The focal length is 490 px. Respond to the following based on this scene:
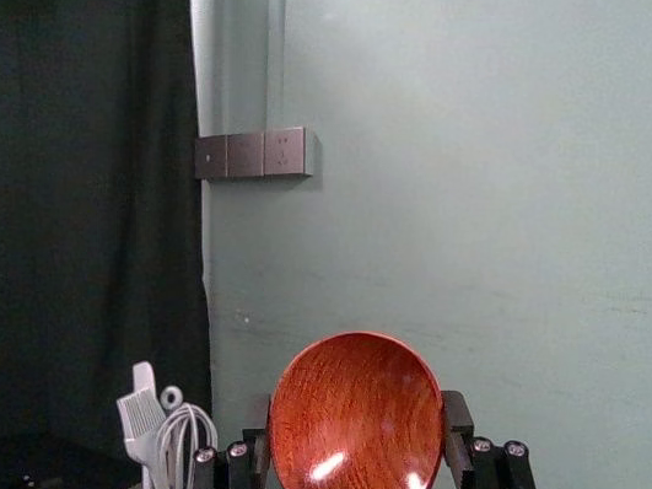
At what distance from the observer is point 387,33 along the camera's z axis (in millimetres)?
832

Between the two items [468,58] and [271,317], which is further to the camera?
[271,317]

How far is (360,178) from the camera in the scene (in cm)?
87.3

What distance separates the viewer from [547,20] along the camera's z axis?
2.361ft

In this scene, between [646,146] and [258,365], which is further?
[258,365]

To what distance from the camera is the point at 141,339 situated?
96.6 centimetres

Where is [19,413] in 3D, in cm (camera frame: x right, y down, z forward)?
(-53.5, 29.5, 83.8)

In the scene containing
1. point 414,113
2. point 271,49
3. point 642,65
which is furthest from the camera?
point 271,49

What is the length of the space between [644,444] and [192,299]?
813 millimetres

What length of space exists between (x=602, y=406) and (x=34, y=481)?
0.74 metres

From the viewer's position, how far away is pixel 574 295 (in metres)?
0.73

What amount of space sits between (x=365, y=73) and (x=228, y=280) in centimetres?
49.8

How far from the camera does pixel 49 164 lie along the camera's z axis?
2.703 feet

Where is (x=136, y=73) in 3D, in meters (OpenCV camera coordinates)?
(-0.365, -0.331, 0.917)

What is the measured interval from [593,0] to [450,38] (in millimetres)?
208

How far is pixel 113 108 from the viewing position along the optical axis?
0.89 m

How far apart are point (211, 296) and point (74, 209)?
32.6cm

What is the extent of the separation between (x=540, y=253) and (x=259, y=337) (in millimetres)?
553

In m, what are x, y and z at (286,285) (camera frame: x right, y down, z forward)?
(-0.077, 0.081, 0.953)

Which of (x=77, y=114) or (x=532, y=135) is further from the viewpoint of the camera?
(x=77, y=114)

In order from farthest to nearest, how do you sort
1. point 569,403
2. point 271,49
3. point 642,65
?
point 271,49, point 569,403, point 642,65

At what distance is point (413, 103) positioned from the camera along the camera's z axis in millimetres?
820

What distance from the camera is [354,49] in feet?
2.83
